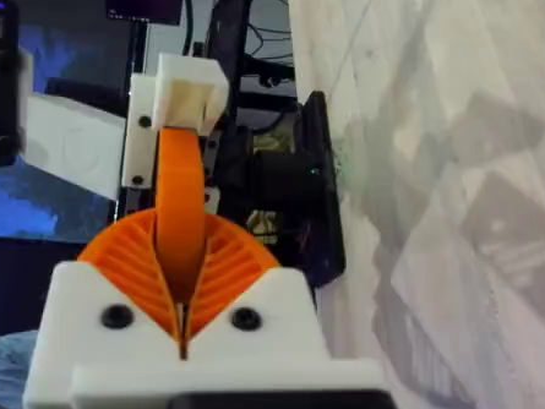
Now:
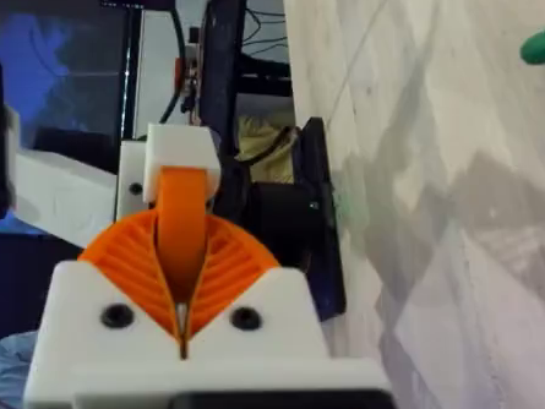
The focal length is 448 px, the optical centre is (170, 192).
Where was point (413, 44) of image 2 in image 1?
[413, 2]
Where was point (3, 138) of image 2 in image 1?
[16, 81]
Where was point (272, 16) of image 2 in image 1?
[275, 33]
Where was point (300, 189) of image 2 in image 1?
[301, 157]
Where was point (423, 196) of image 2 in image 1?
[421, 144]
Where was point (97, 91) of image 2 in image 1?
hidden
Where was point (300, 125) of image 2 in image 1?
[302, 101]
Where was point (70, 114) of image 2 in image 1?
hidden
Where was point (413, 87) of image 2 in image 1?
[412, 42]
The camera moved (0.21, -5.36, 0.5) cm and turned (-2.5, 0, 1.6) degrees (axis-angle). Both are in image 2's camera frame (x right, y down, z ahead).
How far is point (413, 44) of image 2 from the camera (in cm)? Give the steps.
Match in image 1: (413, 2)
Lens distortion: small
Corrected for the turn = (413, 2) rotated by (2.5, 0, -1.6) degrees = (412, -28)
Disparity in y = -28 − 44 = -72 px
Pixels from centre = -28 − 192 = -220 px
Depth = (focal length × move down − pixels from centre × move ahead) ÷ disparity = (448 × (-5.36) − (-220) × 0.5) ÷ (-72) = (-2401.28 − (-110)) ÷ (-72) = -2291.28 ÷ (-72) = 31.8 cm
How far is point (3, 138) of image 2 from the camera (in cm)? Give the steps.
Match in image 1: (16, 81)
Lens distortion: small
Corrected for the turn = (16, 81) rotated by (2.5, 0, -1.6) degrees = (11, 64)
Disparity in y = 64 − 138 = -74 px
Pixels from centre = 64 − 192 = -128 px
Depth = (focal length × move down − pixels from centre × move ahead) ÷ disparity = (448 × (-5.36) − (-128) × 0.5) ÷ (-74) = (-2401.28 − (-64)) ÷ (-74) = -2337.28 ÷ (-74) = 31.6 cm
